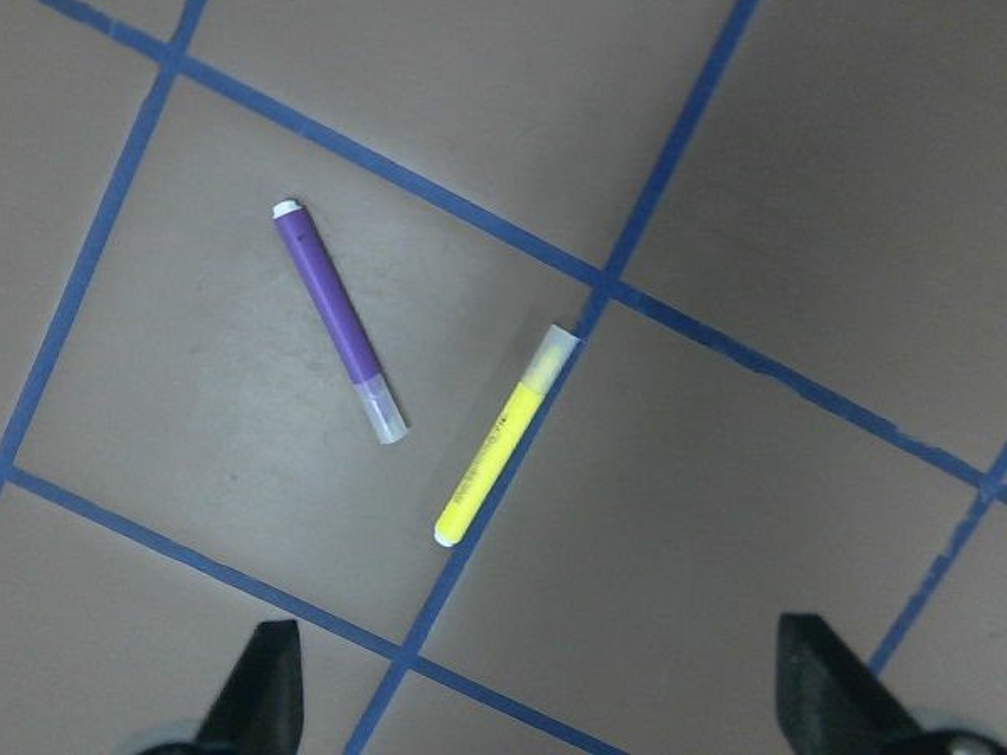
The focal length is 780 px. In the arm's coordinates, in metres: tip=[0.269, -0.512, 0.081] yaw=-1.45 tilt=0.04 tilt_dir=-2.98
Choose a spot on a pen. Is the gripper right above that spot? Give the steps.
Pen: at (295, 226)
Where the gripper would land: (497, 400)
Gap right in the image ≈ -0.098 m
Gap up in the image ≈ 0.089 m
Image right, in the arm's axes = (cos(yaw), sin(yaw)) = (cos(-1.45), sin(-1.45)) = (0.121, -0.993)
Image up, in the arm's axes = (-sin(yaw), cos(yaw)) = (0.993, 0.121)
Move = gap right × image right + gap up × image up = -0.098 × (0.121, -0.993) + 0.089 × (0.993, 0.121) = (0.077, 0.108) m
New position = tip + move = (0.269, -0.512) + (0.077, 0.108) = (0.346, -0.404) m
Distance to move = √(0.077² + 0.108²) = 0.133 m
Lined up (within 0.02 m)? 0.133 ≥ 0.02, so no
